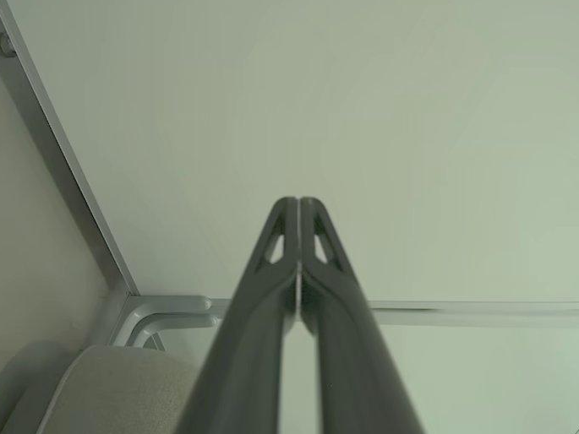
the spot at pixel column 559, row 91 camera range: 53.0 centimetres
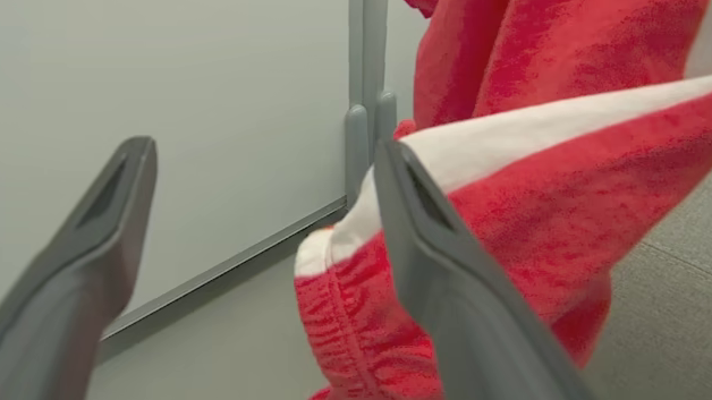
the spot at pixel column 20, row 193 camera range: 52.1 centimetres
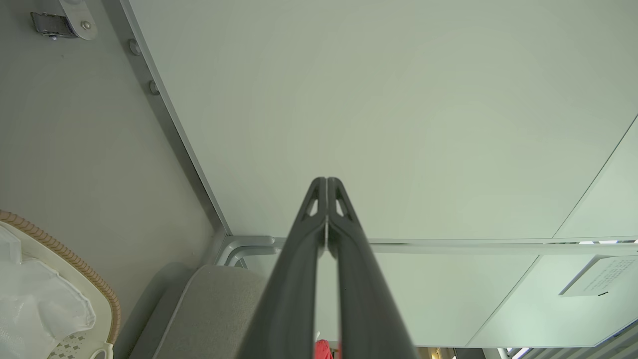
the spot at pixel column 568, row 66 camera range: 46.3 centimetres
